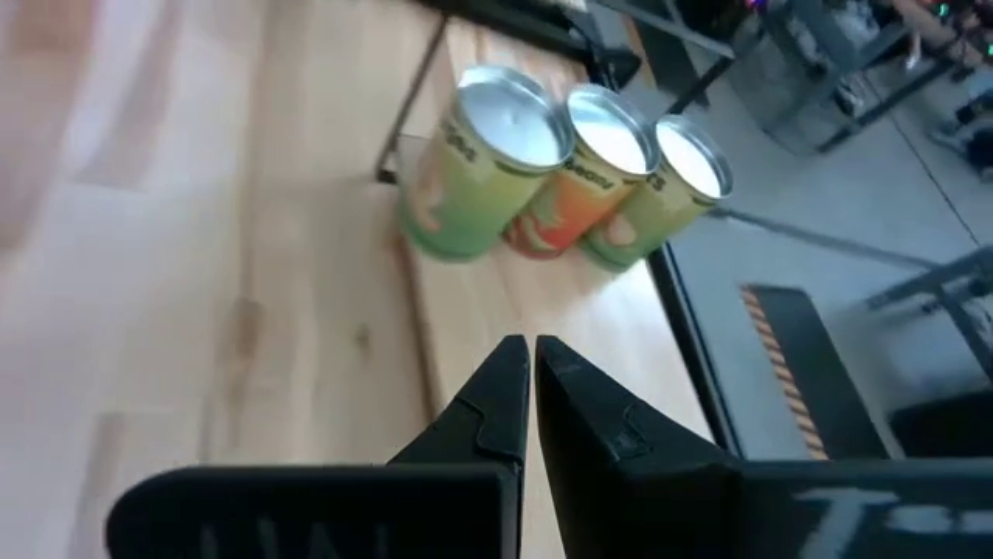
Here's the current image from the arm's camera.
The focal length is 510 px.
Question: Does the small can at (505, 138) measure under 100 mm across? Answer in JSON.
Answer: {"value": true}

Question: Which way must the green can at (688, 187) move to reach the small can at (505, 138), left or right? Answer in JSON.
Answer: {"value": "left"}

